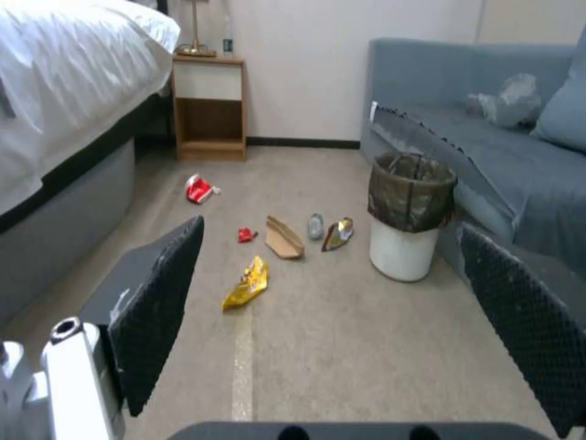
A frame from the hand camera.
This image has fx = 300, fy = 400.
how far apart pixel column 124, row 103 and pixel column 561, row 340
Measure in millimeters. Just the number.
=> 1278
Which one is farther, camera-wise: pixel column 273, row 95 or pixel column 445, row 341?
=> pixel column 273, row 95
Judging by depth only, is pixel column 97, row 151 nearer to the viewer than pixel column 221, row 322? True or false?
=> False.
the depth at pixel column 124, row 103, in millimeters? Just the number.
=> 1094
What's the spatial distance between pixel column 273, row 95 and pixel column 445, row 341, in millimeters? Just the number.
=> 1596
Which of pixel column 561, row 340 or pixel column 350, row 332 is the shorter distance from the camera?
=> pixel column 561, row 340
